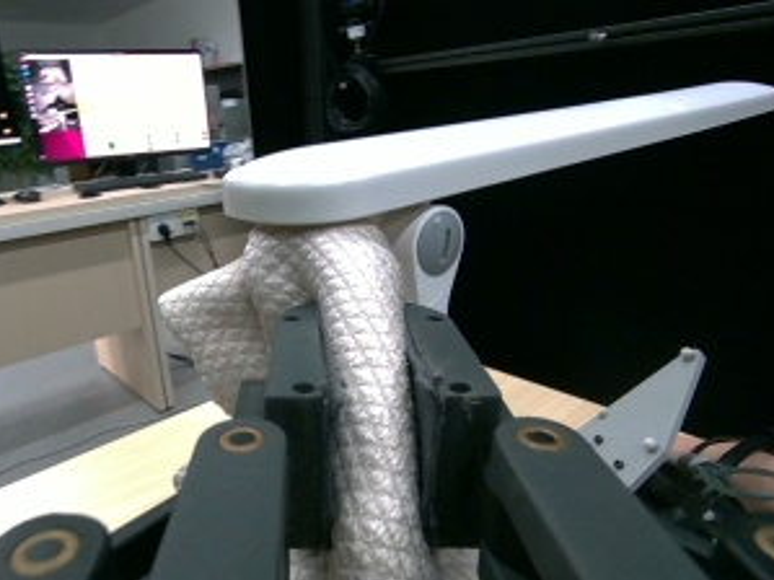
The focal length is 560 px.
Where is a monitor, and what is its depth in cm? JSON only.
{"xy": [115, 102], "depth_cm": 191.1}
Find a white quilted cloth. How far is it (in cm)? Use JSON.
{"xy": [379, 578], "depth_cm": 8.0}
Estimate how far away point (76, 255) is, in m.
1.625
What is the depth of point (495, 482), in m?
0.069
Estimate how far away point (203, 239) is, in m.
1.848
